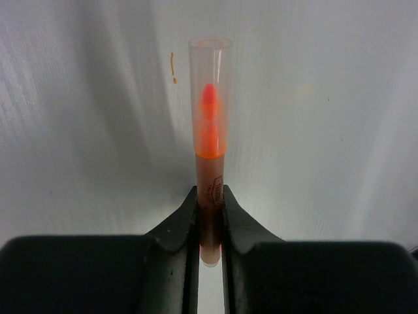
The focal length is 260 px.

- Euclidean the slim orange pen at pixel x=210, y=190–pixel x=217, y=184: 4 millimetres
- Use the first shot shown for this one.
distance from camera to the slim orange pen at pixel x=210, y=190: 109 millimetres
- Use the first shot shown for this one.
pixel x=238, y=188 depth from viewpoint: 168 millimetres
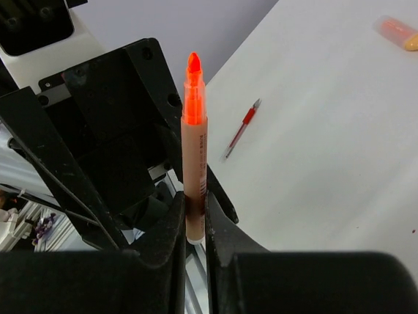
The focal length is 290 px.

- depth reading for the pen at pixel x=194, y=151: 117 millimetres
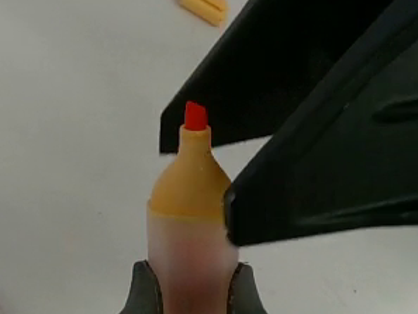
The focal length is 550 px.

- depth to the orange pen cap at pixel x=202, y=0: 472 millimetres
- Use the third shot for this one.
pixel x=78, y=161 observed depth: 343 millimetres
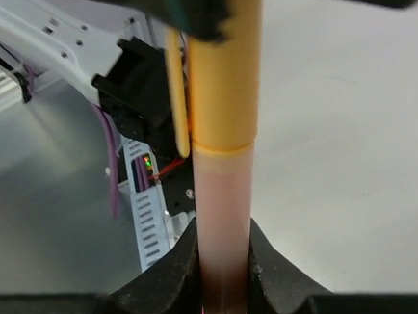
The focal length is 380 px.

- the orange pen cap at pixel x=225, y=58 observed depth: 70 millimetres
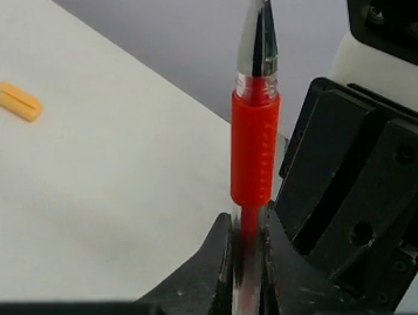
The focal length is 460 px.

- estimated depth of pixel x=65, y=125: 510 millimetres
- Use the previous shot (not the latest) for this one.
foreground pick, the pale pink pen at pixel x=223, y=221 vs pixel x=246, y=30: Pixel x=246, y=30
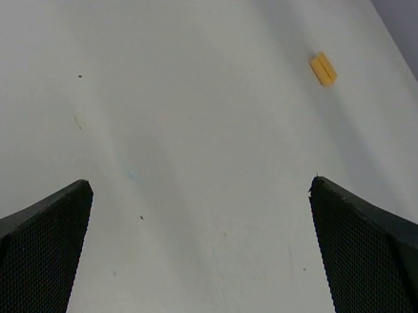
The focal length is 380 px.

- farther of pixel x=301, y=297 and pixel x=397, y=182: Pixel x=397, y=182
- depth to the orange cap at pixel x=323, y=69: 494 millimetres
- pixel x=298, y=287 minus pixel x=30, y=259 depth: 276 millimetres
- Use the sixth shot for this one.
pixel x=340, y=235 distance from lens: 119 millimetres
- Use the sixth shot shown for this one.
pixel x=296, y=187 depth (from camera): 417 millimetres
